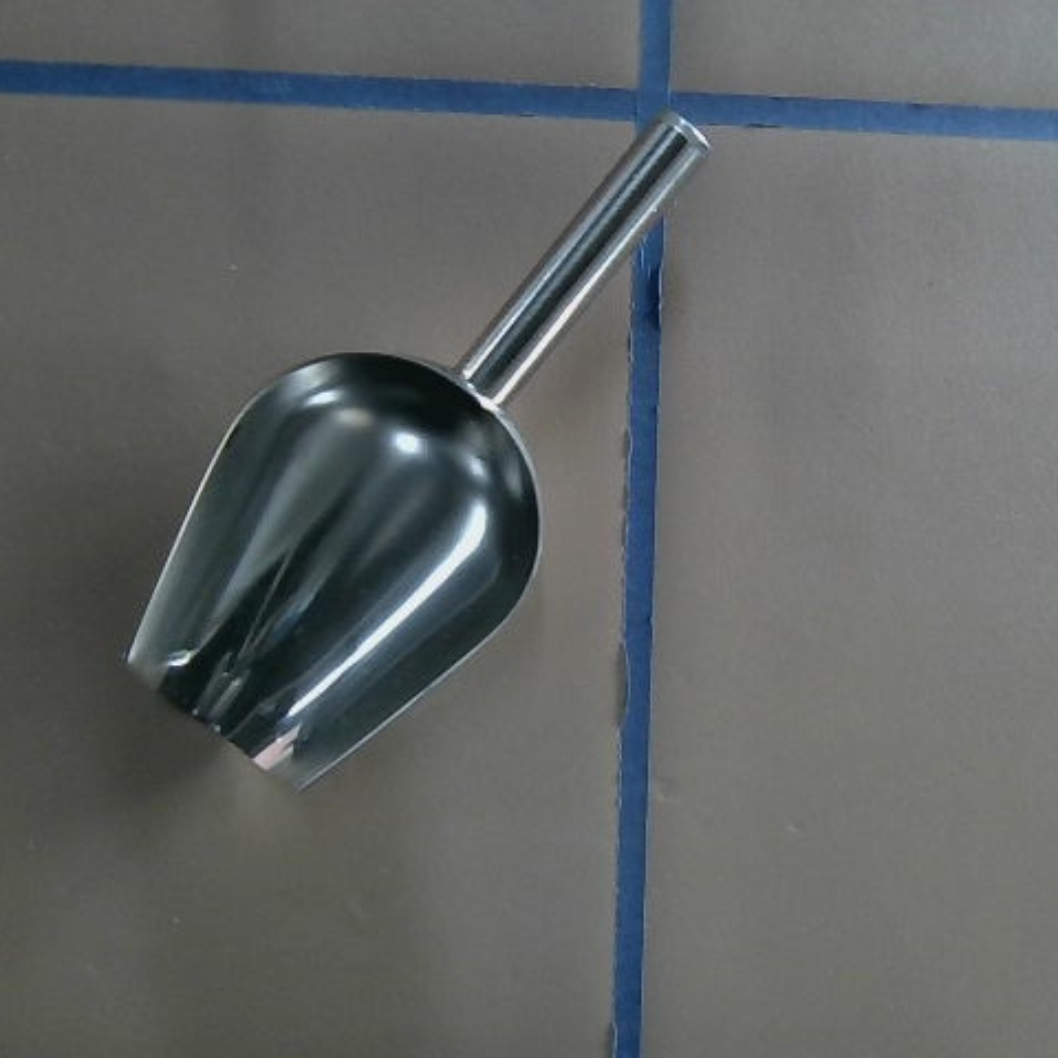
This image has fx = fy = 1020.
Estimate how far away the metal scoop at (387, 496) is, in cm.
31.1
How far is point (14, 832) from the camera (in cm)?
34.0
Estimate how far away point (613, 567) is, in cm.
34.5
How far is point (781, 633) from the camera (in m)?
0.35
